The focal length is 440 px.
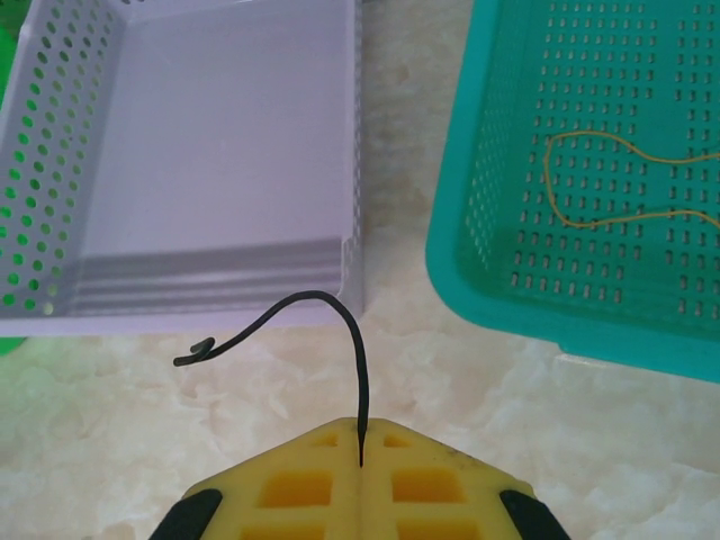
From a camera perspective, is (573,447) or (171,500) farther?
(171,500)

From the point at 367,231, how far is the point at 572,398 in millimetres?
173

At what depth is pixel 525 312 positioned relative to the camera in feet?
0.606

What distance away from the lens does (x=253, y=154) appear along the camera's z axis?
358 mm

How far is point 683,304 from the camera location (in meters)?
0.269

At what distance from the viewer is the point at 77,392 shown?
329 millimetres

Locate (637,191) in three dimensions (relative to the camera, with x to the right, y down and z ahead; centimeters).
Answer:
(18.4, -5.5, 29.1)

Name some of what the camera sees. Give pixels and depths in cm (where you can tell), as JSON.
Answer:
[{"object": "yellowish-tan cable", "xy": [586, 133]}, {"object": "lavender basket", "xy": [354, 135], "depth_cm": 25.2}, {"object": "teal basket", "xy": [473, 270]}, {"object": "black cable", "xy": [358, 339]}]

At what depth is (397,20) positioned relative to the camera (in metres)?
0.375

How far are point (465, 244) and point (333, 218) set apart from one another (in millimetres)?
136

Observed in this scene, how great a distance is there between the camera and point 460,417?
275 millimetres

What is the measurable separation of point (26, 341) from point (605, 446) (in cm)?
42.3

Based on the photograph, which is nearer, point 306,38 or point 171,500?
point 171,500

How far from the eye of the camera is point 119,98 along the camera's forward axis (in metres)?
0.401

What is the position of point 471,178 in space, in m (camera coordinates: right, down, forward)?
(0.054, -0.047, 0.215)

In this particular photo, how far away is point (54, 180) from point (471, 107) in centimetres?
32.0

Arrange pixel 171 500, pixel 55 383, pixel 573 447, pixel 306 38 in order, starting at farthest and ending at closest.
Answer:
pixel 306 38 → pixel 55 383 → pixel 171 500 → pixel 573 447

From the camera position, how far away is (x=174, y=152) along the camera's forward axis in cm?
37.3
